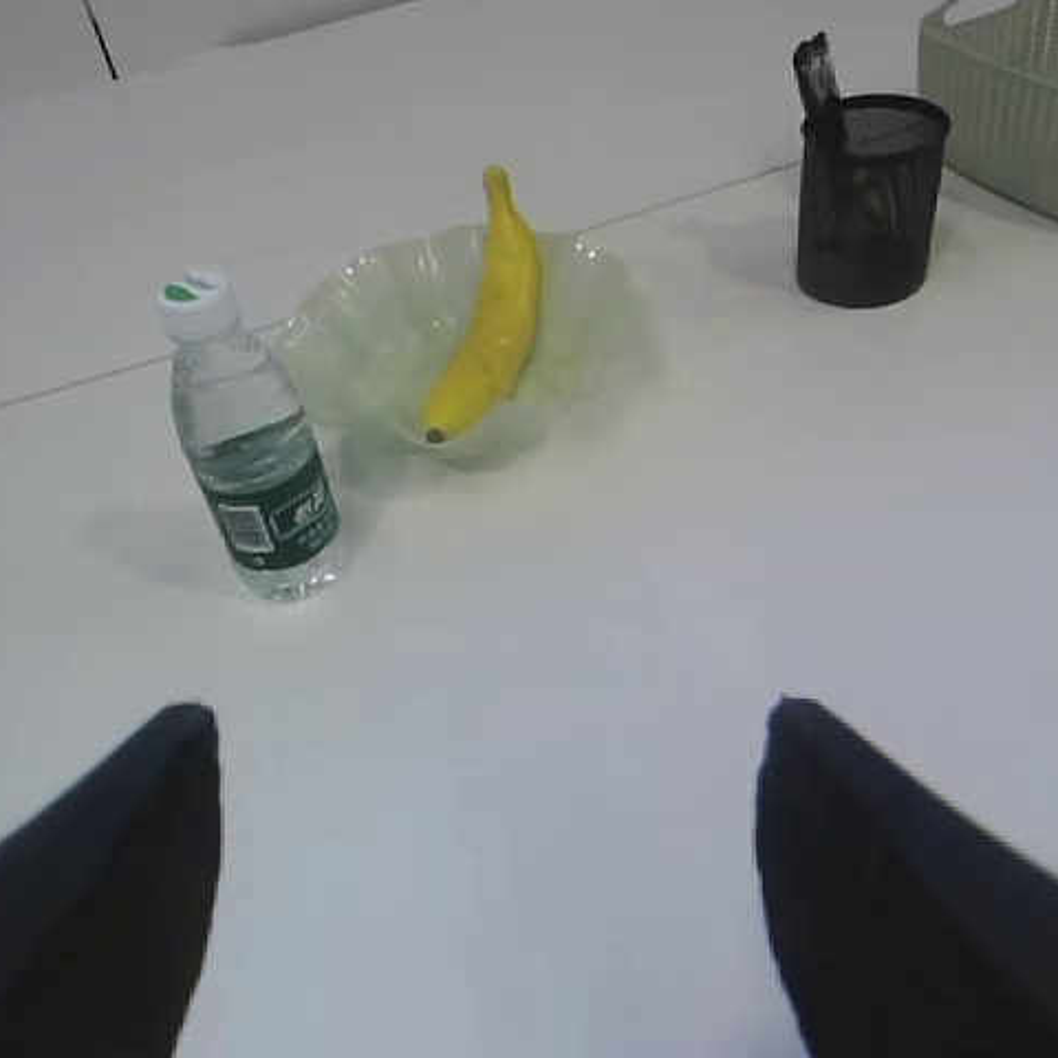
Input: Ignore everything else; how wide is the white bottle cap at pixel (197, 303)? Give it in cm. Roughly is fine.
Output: 3
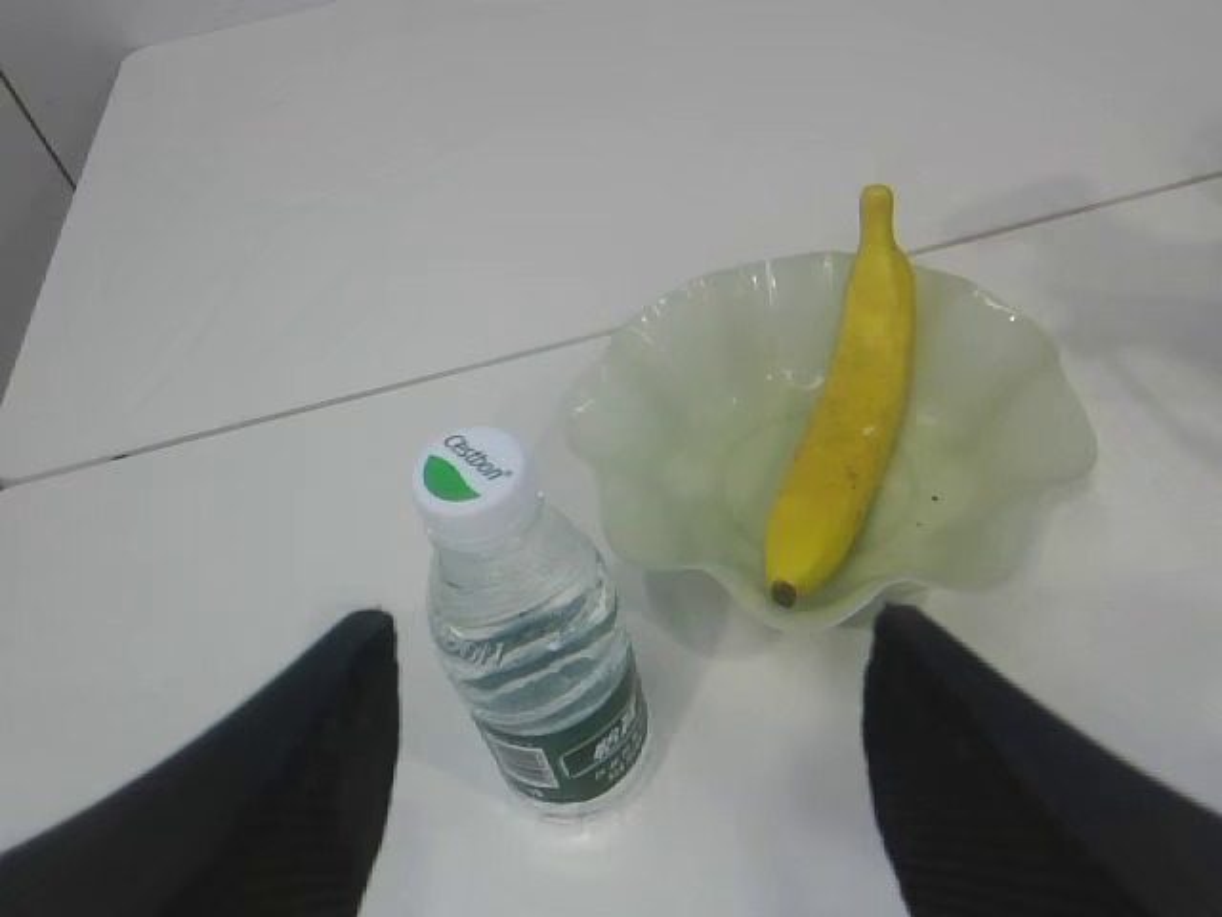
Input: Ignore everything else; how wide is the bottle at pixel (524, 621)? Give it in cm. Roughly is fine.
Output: 6
